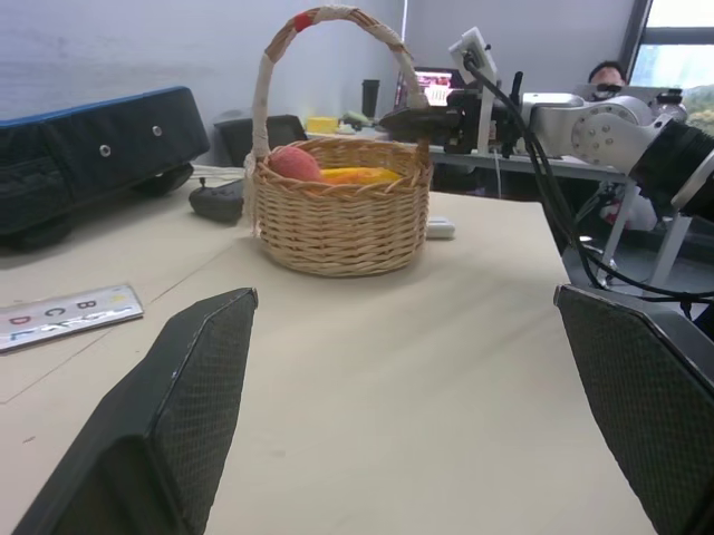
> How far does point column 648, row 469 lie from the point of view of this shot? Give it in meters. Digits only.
0.070
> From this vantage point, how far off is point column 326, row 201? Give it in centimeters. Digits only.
42.4
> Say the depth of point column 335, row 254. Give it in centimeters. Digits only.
44.1
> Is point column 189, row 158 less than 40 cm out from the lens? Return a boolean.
False
